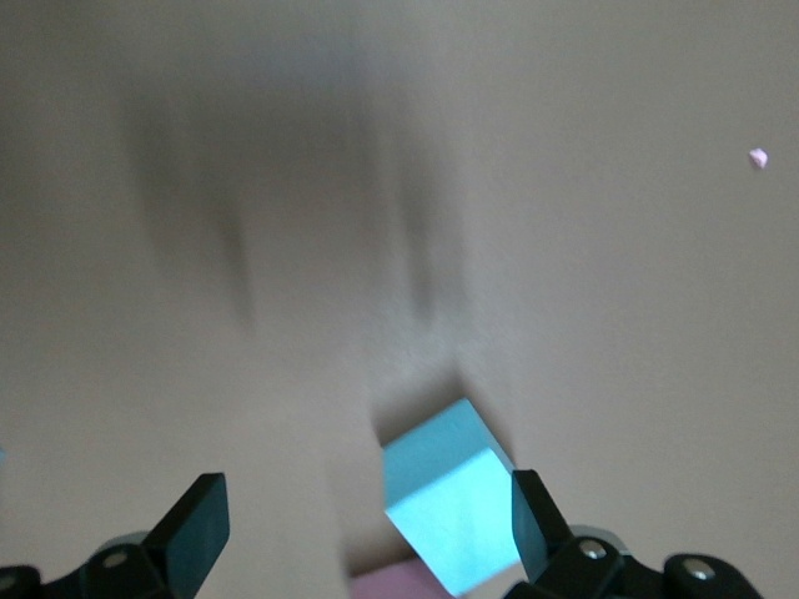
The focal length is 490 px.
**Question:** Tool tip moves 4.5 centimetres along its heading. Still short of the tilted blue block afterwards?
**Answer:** Yes

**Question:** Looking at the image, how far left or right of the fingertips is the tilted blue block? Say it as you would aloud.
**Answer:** Right by four centimetres

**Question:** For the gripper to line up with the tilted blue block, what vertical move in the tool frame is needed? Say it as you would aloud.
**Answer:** Down by four centimetres

